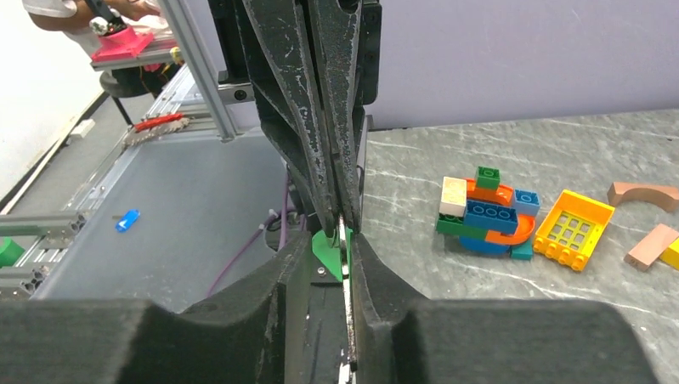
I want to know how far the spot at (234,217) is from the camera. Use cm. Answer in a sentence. The spot at (234,217) is at a depth of 62 cm.
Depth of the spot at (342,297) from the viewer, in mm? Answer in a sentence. Seen from the camera, the spot at (342,297) lies at a depth of 483 mm.
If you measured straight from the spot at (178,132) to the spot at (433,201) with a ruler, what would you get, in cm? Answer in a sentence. distance from the spot at (178,132) to the spot at (433,201) is roughly 60 cm
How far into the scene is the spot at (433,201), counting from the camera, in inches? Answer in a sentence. Relative to the camera, the spot at (433,201) sits at a depth of 23 in.
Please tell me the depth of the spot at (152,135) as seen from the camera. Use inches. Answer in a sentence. The distance from the camera to the spot at (152,135) is 33 in.
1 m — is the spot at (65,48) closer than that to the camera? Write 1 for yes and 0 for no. 0
